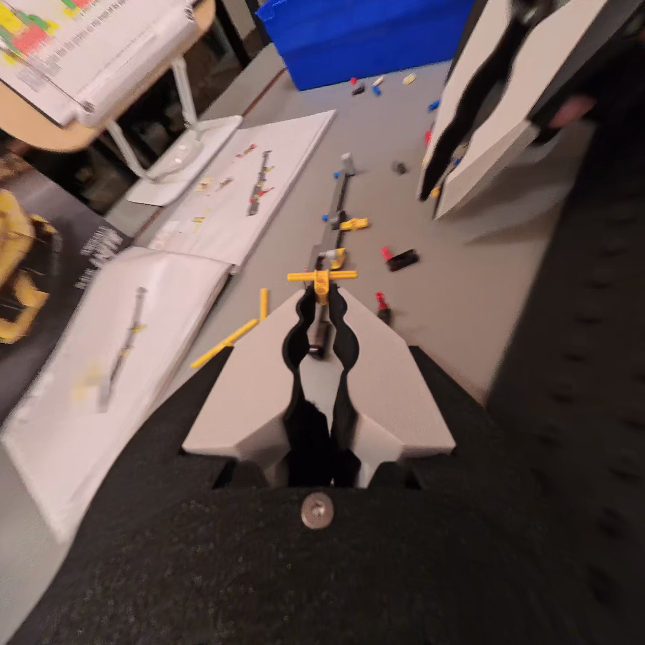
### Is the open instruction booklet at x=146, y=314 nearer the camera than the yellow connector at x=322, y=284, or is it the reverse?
the yellow connector

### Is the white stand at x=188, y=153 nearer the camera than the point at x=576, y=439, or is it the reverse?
the point at x=576, y=439

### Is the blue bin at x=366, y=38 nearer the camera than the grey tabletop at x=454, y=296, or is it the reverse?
the grey tabletop

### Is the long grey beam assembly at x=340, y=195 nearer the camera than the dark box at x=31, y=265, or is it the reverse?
the long grey beam assembly

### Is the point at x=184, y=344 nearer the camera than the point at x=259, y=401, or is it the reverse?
the point at x=259, y=401

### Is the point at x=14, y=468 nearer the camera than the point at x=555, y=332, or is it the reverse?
the point at x=555, y=332

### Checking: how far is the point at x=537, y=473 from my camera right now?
0.116 m

